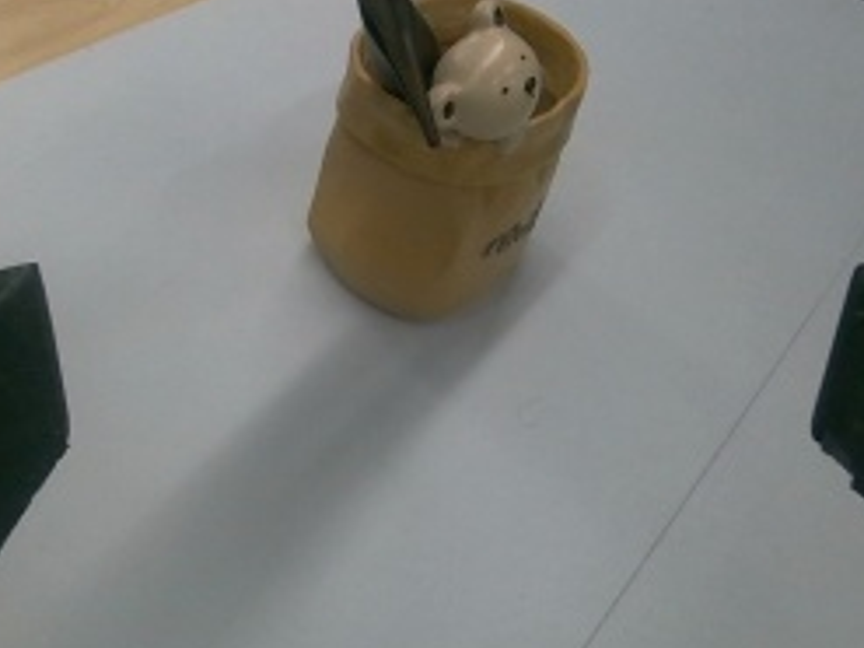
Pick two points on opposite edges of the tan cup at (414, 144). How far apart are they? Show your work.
Actual size ≈ 6.9 cm
Opposite edges: (338, 119), (547, 189)
Apparent size = √((547 − 338)² + (189 − 119)²) = 220 px
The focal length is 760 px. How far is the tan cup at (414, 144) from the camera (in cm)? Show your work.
Depth = focal length × actual size / apparent size = 760 × 6.9 / 220 = 23.8 cm
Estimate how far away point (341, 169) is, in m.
0.24
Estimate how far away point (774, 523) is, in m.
0.24
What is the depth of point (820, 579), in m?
0.23
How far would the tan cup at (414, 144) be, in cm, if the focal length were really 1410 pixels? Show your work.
Depth = focal length × actual size / apparent size = 1410 × 6.9 / 220 = 44.2 cm
